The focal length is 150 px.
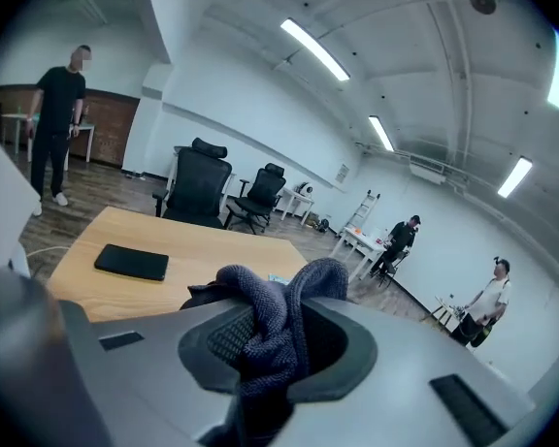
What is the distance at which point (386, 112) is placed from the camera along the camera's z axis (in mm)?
2307

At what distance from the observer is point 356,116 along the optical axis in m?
2.948

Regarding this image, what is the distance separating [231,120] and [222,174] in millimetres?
1931

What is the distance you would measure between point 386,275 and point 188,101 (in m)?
5.979

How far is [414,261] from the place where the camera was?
2.880 meters

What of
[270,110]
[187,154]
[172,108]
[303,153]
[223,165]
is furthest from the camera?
[303,153]

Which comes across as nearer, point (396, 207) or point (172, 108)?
point (172, 108)

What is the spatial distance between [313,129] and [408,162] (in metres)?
2.975

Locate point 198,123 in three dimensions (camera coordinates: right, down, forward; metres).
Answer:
(-1.552, -1.902, 2.271)

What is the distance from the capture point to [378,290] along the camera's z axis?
2.479 m

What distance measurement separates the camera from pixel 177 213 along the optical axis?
1.127 m

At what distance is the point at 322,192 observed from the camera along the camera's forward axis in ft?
14.544

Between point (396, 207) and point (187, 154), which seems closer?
point (187, 154)

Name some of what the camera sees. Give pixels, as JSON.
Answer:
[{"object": "cloth", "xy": [263, 314]}]

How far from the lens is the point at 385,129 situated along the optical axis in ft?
9.239

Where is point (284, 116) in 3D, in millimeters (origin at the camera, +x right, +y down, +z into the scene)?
(115, -2389, 2850)

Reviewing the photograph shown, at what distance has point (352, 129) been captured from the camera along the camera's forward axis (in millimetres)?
3517

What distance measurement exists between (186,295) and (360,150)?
5.571m
